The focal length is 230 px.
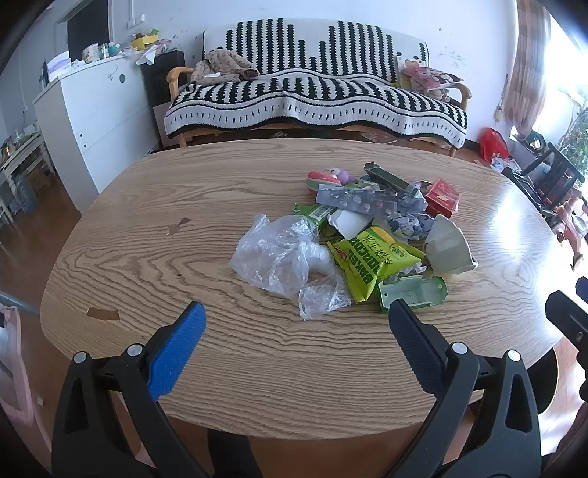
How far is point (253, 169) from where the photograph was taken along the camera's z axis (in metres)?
0.41

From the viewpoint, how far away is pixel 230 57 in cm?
104.3

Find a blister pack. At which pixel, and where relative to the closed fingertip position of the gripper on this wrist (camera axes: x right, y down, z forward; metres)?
(357, 200), offset (0.079, -0.083, 0.147)

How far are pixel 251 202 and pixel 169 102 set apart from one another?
5.035ft

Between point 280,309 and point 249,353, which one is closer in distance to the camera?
point 249,353

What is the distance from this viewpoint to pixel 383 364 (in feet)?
0.60

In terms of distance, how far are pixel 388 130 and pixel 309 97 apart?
1.396ft

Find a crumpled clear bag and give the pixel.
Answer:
(279, 257)

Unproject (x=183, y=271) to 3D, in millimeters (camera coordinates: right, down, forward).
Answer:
(-140, 41, 256)

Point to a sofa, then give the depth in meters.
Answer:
(316,92), 0.893 meters

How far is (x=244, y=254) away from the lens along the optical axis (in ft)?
0.75

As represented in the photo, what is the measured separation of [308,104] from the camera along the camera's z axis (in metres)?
0.91

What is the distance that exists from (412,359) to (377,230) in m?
0.18

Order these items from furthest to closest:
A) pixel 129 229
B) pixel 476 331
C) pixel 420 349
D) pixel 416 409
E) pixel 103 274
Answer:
1. pixel 129 229
2. pixel 103 274
3. pixel 476 331
4. pixel 416 409
5. pixel 420 349

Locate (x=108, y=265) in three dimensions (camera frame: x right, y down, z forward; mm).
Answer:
(-283, 40, 255)

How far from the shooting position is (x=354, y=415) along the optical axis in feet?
0.50

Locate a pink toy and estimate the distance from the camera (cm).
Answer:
(325, 180), 30.8 cm

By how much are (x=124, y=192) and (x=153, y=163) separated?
0.12 meters

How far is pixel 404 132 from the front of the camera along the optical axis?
3.147 feet

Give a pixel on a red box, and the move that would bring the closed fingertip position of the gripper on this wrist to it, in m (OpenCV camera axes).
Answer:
[443,197], offset (0.252, -0.106, 0.190)

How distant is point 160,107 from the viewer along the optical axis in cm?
123.8

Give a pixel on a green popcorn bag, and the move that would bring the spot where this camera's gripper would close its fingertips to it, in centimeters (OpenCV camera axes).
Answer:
[371, 261], offset (7.6, -1.2, 8.5)

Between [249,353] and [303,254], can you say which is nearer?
[249,353]
